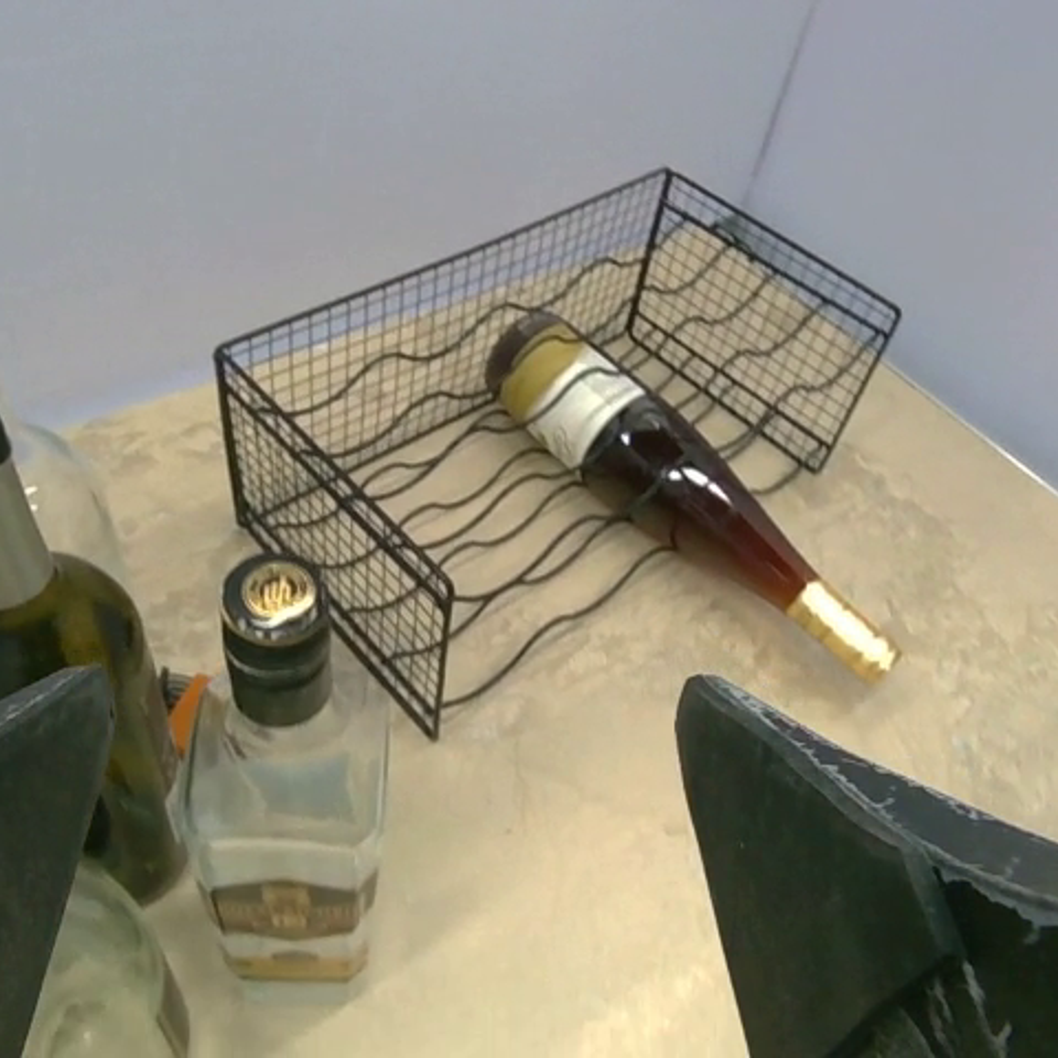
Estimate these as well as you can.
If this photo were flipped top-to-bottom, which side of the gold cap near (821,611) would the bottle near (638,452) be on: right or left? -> left
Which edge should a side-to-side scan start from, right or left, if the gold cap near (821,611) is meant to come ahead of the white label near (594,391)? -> right
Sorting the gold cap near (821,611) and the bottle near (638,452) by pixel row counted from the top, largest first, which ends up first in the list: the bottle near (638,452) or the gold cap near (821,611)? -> the gold cap
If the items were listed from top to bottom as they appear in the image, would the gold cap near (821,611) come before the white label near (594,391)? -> no
